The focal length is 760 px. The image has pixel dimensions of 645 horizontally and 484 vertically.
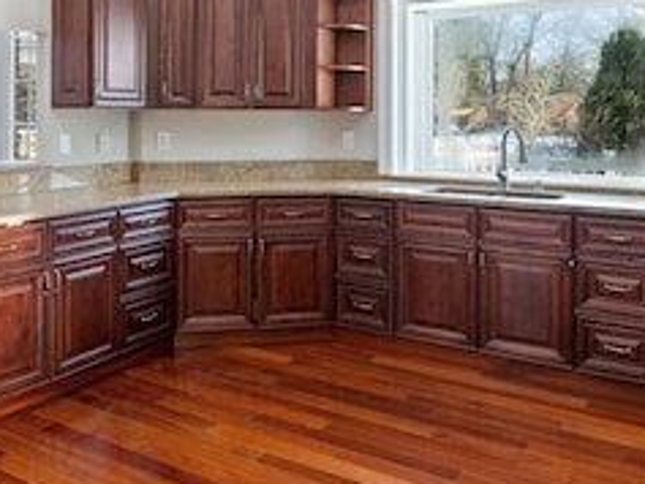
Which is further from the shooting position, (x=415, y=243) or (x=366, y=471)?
(x=415, y=243)

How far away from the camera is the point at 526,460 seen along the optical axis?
10.2 ft

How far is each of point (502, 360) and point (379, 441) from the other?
1.19m

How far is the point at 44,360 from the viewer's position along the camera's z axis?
11.3 feet

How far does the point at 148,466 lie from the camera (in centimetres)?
293

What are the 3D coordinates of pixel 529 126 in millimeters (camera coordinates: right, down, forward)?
(1224, -725, 4654)

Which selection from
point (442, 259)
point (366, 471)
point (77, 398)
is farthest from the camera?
point (442, 259)

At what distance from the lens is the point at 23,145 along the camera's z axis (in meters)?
3.93

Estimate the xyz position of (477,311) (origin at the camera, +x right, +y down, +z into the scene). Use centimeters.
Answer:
(79, 33, 418)

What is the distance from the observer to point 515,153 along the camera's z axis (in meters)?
4.68

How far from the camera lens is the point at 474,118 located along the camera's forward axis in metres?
4.79

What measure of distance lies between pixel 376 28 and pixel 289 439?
8.86ft

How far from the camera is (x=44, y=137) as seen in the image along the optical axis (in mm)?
4080

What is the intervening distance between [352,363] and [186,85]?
6.00 feet

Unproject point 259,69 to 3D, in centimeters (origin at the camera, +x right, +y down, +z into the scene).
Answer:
(-39, -105, 444)

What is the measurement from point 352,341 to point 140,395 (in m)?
1.33

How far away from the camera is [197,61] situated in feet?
14.3

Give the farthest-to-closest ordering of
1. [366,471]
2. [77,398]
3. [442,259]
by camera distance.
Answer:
1. [442,259]
2. [77,398]
3. [366,471]

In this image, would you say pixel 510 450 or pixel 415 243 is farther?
pixel 415 243

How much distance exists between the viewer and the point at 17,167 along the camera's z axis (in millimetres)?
3904

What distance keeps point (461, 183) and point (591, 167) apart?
733 mm

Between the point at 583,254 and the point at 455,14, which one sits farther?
the point at 455,14

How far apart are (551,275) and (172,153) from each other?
233 cm
